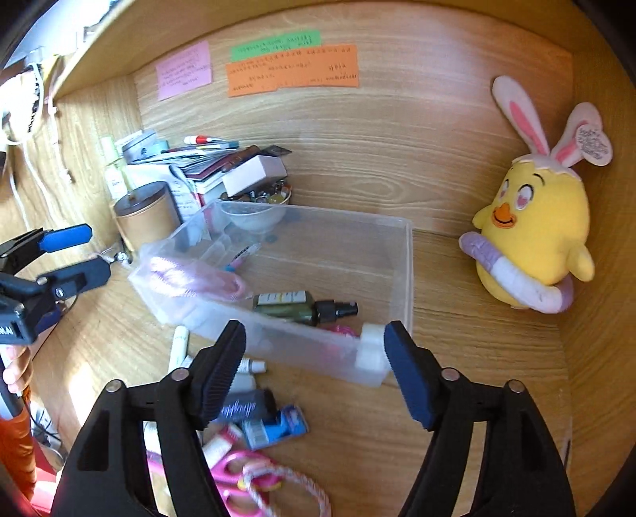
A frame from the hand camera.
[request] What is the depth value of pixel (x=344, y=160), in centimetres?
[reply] Estimated at 33.4 centimetres.
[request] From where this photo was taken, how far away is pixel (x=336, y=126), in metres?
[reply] 0.305 metres, roughly.
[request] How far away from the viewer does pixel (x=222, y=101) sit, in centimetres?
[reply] 32.4 centimetres.
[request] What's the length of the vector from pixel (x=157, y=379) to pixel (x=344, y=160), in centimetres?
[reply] I'd say 36.6 centimetres.
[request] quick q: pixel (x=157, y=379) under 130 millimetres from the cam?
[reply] no
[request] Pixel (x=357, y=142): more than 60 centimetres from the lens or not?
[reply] no
